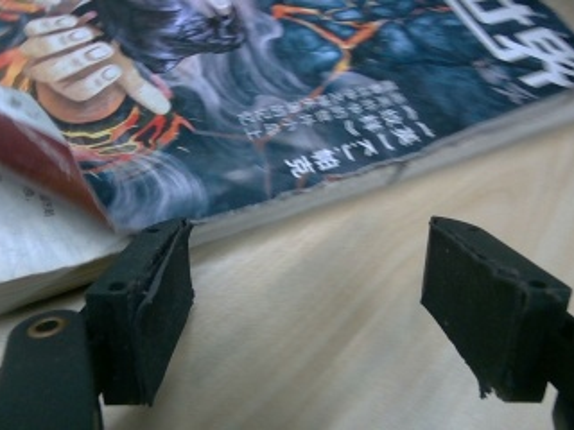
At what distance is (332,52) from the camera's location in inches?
5.84

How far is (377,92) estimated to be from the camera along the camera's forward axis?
0.476 ft

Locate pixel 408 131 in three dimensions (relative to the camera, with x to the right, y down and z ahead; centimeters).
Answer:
(4.3, -3.0, 14.0)

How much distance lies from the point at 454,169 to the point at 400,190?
27mm

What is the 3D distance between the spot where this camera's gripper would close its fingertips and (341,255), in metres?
0.015

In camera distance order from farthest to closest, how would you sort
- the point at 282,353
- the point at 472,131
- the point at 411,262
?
the point at 472,131, the point at 411,262, the point at 282,353

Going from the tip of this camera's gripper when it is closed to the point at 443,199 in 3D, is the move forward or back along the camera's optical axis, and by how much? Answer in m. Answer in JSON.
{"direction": "forward", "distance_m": 0.028}

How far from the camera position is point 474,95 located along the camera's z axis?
0.156m

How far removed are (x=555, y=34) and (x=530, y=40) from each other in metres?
0.018

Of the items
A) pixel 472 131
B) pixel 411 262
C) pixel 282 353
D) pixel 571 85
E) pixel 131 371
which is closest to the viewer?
pixel 131 371

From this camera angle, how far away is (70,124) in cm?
11.8

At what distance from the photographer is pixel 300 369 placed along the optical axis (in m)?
0.106

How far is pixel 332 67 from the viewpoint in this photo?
0.145m

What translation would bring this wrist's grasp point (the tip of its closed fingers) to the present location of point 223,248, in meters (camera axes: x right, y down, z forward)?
(-0.026, 0.002, 0.002)

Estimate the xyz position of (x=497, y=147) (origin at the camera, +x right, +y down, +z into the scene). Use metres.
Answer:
(0.085, -0.027, 0.158)

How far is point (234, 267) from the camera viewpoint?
0.375 feet

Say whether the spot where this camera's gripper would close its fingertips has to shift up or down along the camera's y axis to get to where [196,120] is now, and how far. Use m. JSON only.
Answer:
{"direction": "up", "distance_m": 0.037}

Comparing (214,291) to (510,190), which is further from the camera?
(510,190)

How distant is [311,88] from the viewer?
5.45 inches

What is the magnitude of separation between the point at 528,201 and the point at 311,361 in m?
0.106

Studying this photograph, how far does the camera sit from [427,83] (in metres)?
0.153

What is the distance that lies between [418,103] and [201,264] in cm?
10.0

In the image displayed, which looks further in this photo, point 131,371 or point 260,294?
point 260,294

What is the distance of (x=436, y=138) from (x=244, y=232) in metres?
0.078

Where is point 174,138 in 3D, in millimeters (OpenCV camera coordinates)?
(-35, -24, 120)

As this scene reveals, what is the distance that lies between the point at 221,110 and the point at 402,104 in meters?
0.067

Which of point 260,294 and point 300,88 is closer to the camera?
point 260,294
